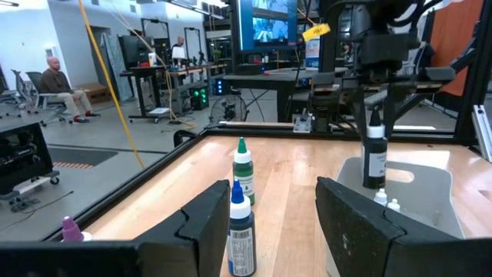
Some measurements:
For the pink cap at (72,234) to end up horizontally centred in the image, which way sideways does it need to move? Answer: right
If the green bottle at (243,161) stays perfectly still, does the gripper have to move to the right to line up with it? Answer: Nope.
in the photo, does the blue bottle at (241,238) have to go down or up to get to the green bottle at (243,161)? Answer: up
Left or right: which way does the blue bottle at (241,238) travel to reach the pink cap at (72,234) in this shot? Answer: left
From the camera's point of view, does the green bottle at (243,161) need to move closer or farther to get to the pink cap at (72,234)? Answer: closer
